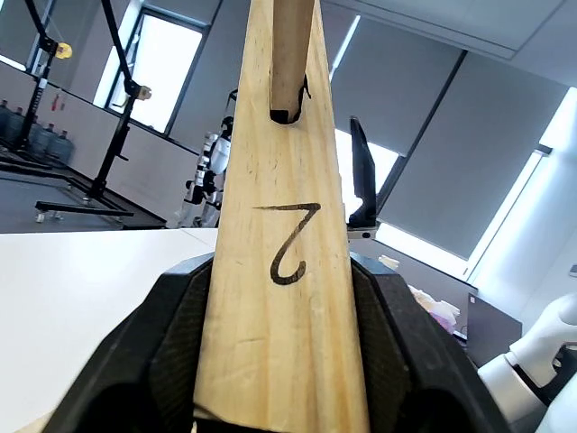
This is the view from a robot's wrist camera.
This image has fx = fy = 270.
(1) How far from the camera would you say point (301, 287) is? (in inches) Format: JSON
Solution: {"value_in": 3.0}
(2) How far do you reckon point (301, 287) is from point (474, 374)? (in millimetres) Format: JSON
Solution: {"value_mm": 42}
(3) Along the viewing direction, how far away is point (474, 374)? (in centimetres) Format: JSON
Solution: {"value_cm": 5.5}
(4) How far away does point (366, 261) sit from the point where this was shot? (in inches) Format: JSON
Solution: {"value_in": 3.3}
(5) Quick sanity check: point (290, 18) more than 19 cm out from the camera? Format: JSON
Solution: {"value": false}
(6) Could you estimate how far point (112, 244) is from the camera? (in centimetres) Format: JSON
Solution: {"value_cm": 60.6}
